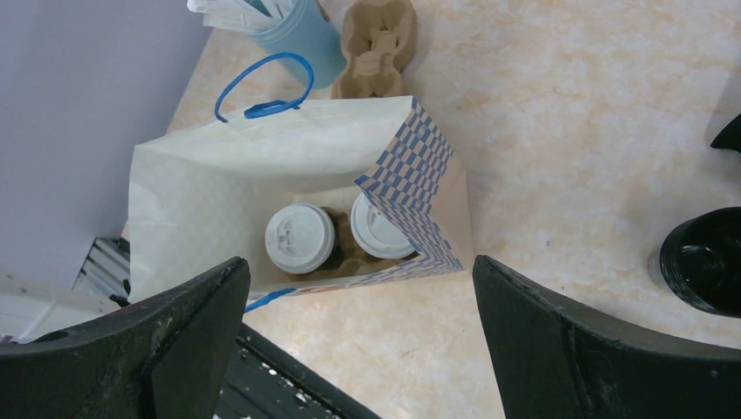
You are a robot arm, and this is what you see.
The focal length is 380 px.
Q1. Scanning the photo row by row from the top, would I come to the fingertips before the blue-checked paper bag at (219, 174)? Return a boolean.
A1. False

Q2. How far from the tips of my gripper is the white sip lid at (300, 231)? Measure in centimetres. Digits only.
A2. 33.4

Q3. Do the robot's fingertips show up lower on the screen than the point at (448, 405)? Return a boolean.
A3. False

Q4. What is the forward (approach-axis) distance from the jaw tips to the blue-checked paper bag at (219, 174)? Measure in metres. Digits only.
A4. 0.251

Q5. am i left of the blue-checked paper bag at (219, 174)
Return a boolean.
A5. False

